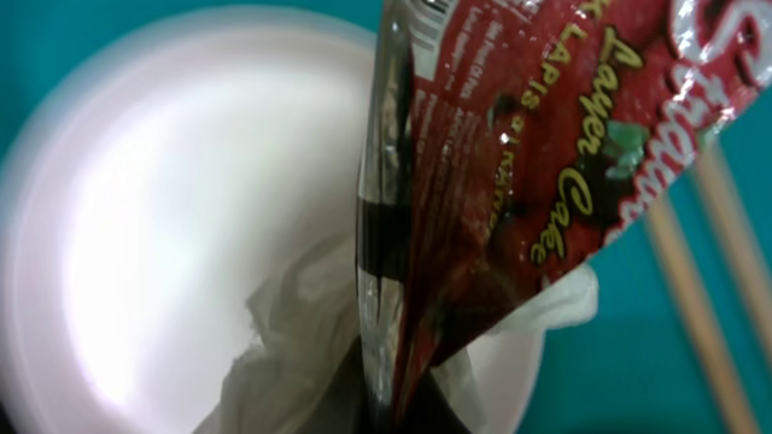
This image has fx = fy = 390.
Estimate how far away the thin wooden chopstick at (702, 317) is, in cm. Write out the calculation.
Physical span ≈ 1.0 cm
Endpoints: (685, 325), (713, 313)
Span in the image = √((713 − 685)² + (325 − 313)²) = 30 px
Distance = focal length × physical span ÷ span in the image = 390 × 1.0 ÷ 30 = 13.0 cm
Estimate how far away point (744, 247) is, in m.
0.13
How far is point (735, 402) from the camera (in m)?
0.14
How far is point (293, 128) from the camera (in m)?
0.14
